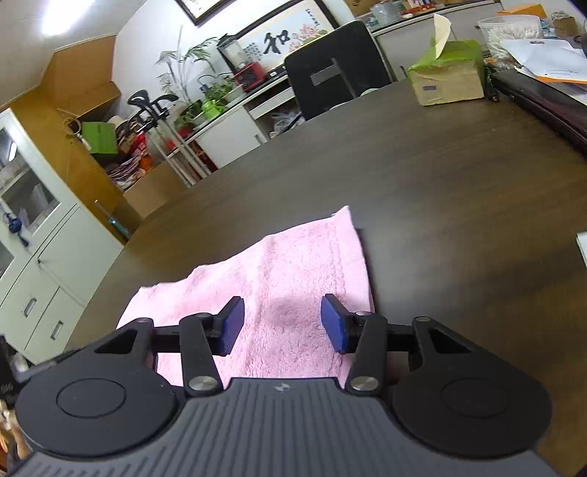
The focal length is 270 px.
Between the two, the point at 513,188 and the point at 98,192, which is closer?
the point at 513,188

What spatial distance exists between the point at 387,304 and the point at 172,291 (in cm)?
24.8

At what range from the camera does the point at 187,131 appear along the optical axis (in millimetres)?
1690

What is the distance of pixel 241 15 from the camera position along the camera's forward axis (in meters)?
1.446

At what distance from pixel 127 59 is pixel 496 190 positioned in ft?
8.853

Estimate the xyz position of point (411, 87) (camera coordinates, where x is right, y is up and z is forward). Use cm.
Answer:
(20.7, 24.7, 35.8)

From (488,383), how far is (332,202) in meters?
0.214

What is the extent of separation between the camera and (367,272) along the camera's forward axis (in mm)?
166

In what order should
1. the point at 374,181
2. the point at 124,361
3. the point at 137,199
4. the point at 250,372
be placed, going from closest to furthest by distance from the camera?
the point at 124,361, the point at 250,372, the point at 374,181, the point at 137,199

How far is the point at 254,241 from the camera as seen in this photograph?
10.94 inches

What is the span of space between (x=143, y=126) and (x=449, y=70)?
1560 millimetres

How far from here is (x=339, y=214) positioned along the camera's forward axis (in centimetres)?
22.5

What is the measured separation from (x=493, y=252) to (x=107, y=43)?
2750mm

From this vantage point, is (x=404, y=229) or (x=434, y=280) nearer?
(x=434, y=280)

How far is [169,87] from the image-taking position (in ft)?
5.581

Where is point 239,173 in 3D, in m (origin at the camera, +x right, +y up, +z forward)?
(-0.085, 0.125, 0.502)

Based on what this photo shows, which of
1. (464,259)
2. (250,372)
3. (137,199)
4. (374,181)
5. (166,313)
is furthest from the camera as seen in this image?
(137,199)

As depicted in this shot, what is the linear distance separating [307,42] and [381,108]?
5.347ft

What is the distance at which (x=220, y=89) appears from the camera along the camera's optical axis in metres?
1.532

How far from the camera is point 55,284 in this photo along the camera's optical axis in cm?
93.8

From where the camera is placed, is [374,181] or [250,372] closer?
[250,372]

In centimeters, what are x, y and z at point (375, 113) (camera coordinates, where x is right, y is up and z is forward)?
(13.3, 18.2, 35.1)

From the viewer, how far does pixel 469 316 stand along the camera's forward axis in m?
0.106
